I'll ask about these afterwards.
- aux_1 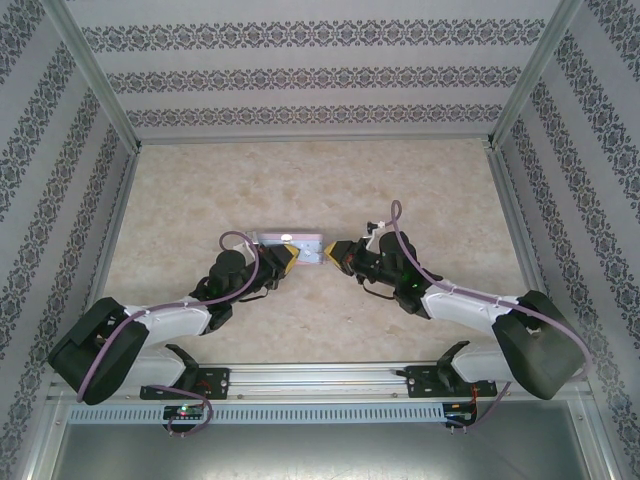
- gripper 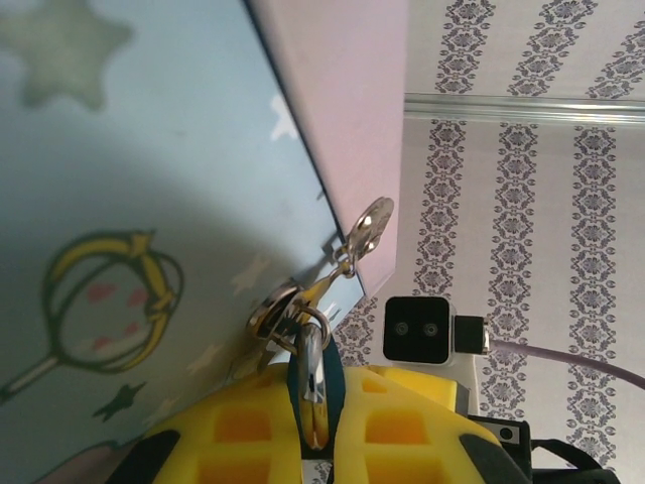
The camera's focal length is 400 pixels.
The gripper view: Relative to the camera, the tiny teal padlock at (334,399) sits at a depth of 75 mm.
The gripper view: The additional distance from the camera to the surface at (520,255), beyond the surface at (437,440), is 660 mm.
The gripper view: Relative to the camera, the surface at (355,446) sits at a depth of 64 mm.
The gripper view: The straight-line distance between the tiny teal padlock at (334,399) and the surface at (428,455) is 20 mm.
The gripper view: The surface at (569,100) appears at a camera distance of 744 mm.
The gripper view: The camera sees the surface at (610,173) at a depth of 725 mm.
